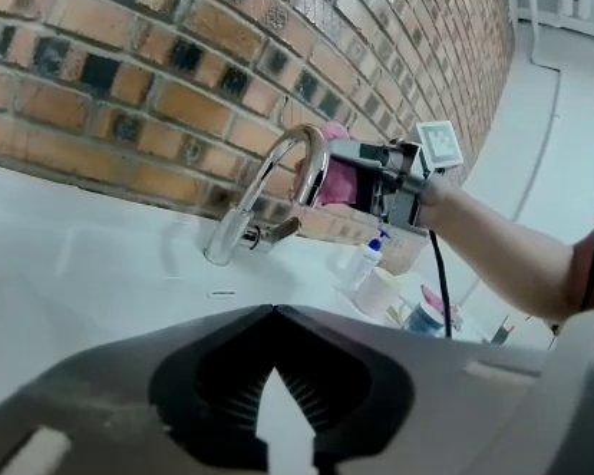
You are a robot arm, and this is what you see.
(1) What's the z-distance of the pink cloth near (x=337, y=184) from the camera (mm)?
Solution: about 285 millimeters
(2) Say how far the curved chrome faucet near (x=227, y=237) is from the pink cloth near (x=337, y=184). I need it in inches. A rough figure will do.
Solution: about 7 inches
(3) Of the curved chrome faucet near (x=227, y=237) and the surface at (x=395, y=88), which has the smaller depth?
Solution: the curved chrome faucet near (x=227, y=237)
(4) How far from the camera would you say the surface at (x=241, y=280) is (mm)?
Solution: about 369 millimeters
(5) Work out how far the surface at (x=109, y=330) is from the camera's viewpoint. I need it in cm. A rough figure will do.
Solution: about 19 centimeters
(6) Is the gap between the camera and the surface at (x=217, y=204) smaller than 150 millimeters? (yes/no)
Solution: no
